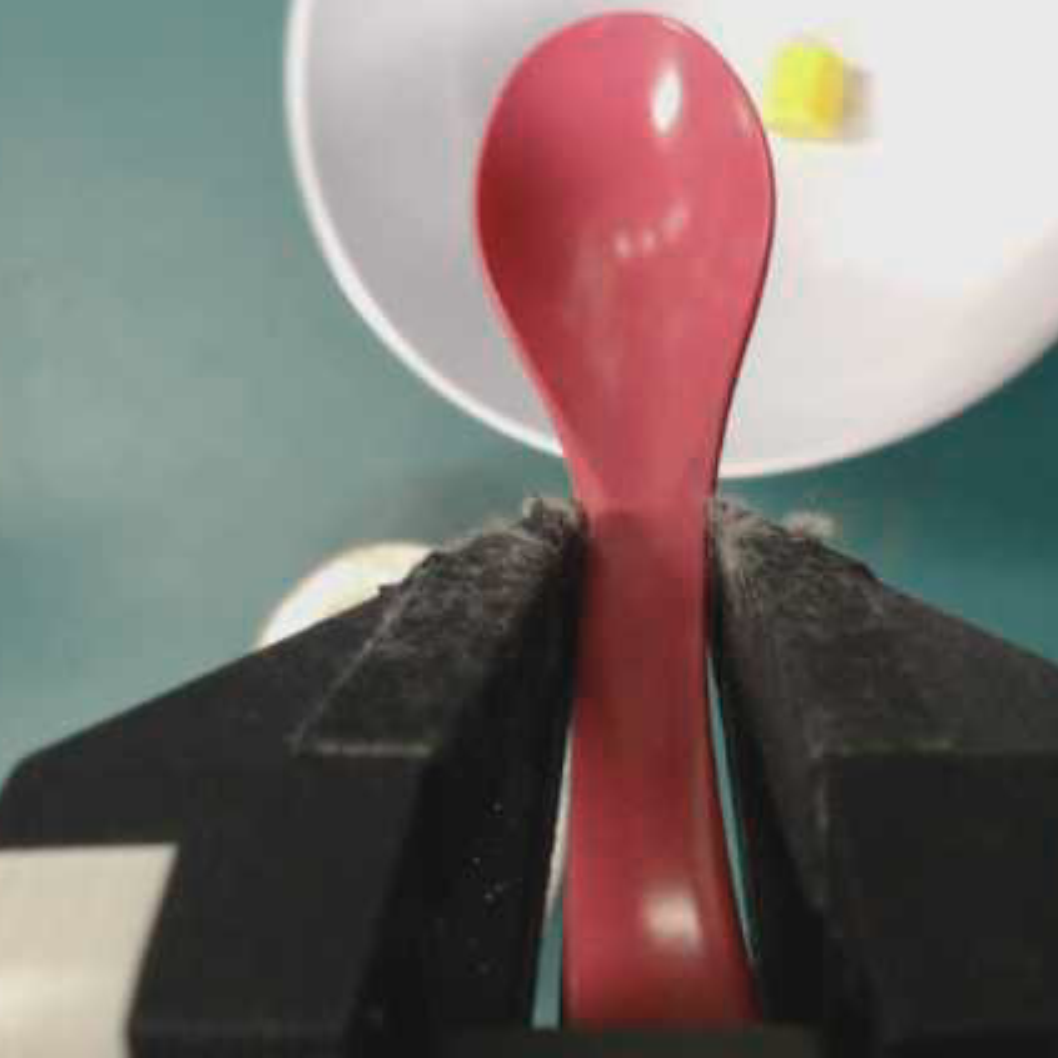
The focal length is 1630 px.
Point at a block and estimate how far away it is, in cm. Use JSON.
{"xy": [804, 88], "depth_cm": 29.9}
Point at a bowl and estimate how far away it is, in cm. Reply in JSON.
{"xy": [1011, 233], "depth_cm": 28.4}
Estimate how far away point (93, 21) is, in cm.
37.0
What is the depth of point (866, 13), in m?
0.314
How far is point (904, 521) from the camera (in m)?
0.310
